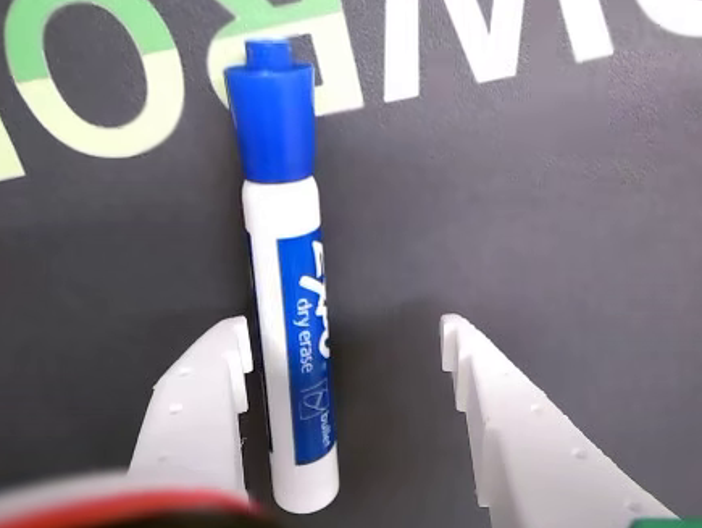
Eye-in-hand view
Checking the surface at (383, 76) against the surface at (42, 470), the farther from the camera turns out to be the surface at (42, 470).
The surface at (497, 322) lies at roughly 14.5 cm from the camera.
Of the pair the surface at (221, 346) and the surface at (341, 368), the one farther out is the surface at (341, 368).
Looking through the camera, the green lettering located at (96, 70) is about 12.8 cm away.
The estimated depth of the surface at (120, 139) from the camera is 13.5 cm.
